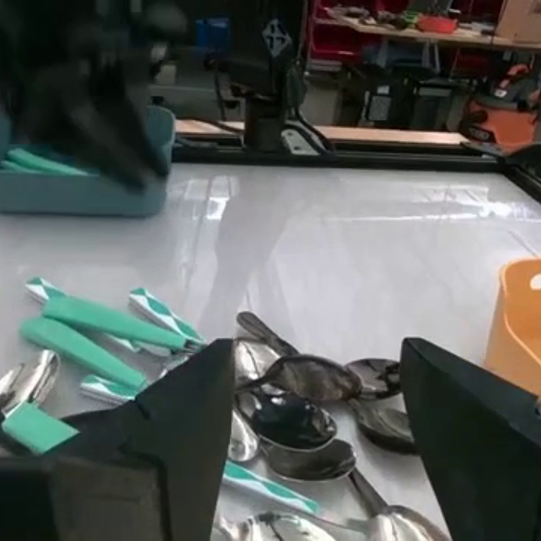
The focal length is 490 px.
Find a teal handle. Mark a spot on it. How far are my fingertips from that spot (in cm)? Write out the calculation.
Where the fingertips would meet: at (317, 355), depth ≈ 10.9 cm
Teal handle: at (84, 314), depth ≈ 34.9 cm
Forward = object depth − fingertip depth = 34.9 − 10.9 = 24.0 cm
Right of the fingertips ≈ -14.5 cm
Down from the fingertips ≈ 1.2 cm
Distance = √(forward² + right² + down²) = √(24.0² + (-14.5)² + 1.2²) = 28.1 cm
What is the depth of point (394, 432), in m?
0.295
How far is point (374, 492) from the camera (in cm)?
27.1
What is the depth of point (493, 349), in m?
0.354
